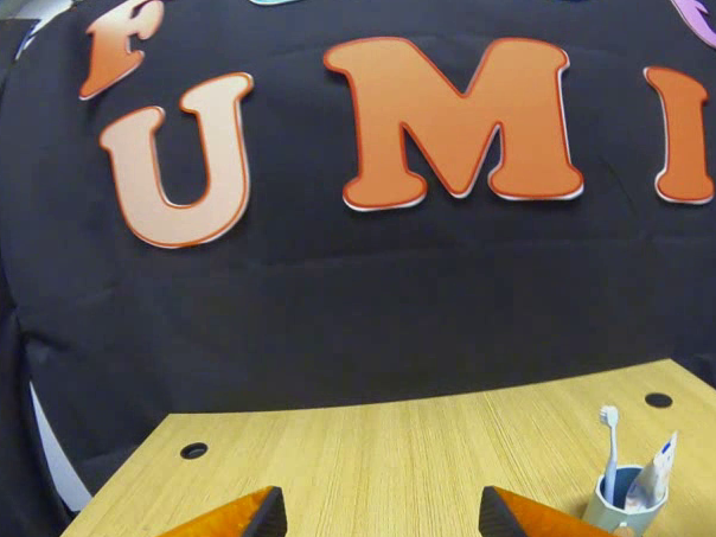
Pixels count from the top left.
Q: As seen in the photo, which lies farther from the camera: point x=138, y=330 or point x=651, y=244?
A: Point x=138, y=330
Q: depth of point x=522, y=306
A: 51.8 centimetres
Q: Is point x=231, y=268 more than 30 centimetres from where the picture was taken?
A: Yes
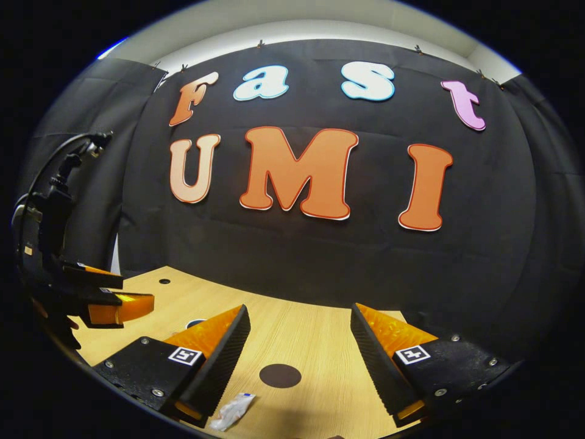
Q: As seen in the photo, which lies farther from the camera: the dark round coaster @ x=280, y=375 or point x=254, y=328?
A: Point x=254, y=328
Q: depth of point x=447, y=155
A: 43.4 centimetres
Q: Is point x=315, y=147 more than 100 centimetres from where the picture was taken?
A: No
